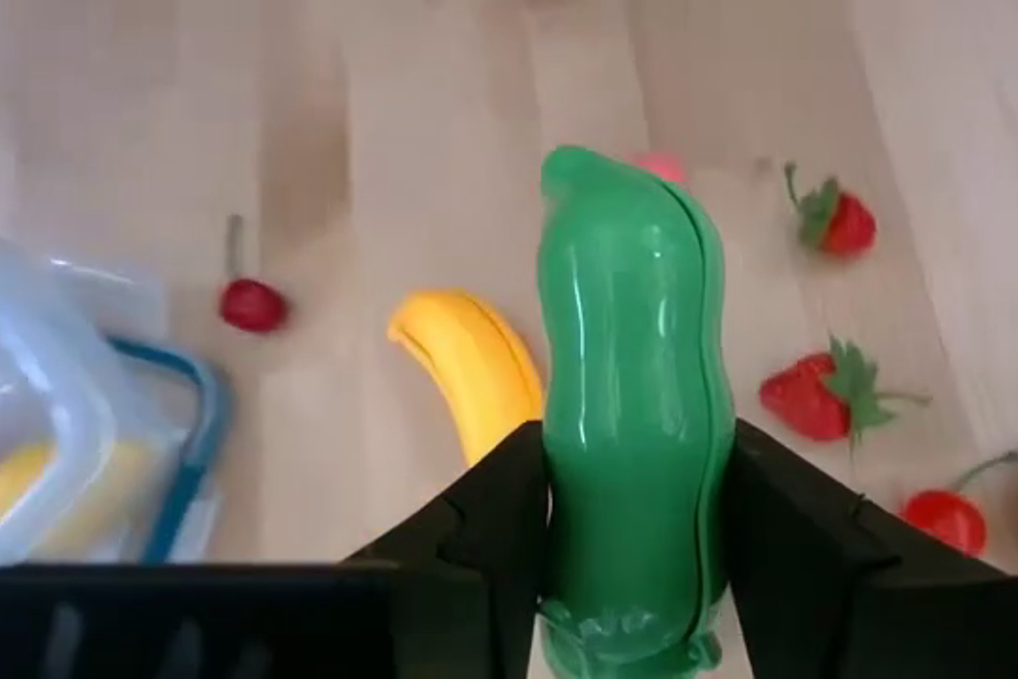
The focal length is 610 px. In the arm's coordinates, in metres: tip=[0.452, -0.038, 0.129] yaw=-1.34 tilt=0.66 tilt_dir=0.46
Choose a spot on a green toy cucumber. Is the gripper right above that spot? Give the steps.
Green toy cucumber: pixel (632, 380)
Spot straight below the gripper: (633, 452)
Gap right in the image ≈ 0.003 m
Gap up in the image ≈ 0.005 m
Image right, in the arm's axes = (cos(yaw), sin(yaw)) = (cos(-1.34), sin(-1.34)) = (0.229, -0.973)
Image up, in the arm's axes = (-sin(yaw), cos(yaw)) = (0.973, 0.229)
Move = gap right × image right + gap up × image up = 0.003 × (0.229, -0.973) + 0.005 × (0.973, 0.229) = (0.006, -0.002) m
New position = tip + move = (0.452, -0.038) + (0.006, -0.002) = (0.458, -0.040) m
Distance to move = √(0.006² + (-0.002)²) = 0.006 m
Lined up (within 0.02 m)? 0.006 < 0.02, so yes
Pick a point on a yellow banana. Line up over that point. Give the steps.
Yellow banana: pixel (474, 368)
Spot straight below the gripper: (633, 452)
Gap right in the image ≈ -0.065 m
Gap up in the image ≈ 0.042 m
Image right, in the arm's axes = (cos(yaw), sin(yaw)) = (cos(-1.34), sin(-1.34)) = (0.229, -0.973)
Image up, in the arm's axes = (-sin(yaw), cos(yaw)) = (0.973, 0.229)
Move = gap right × image right + gap up × image up = -0.065 × (0.229, -0.973) + 0.042 × (0.973, 0.229) = (0.026, 0.073) m
New position = tip + move = (0.452, -0.038) + (0.026, 0.073) = (0.478, 0.035) m
Distance to move = √(0.026² + 0.073²) = 0.077 m
Lined up before moving (within 0.02 m)? 0.077 ≥ 0.02, so no
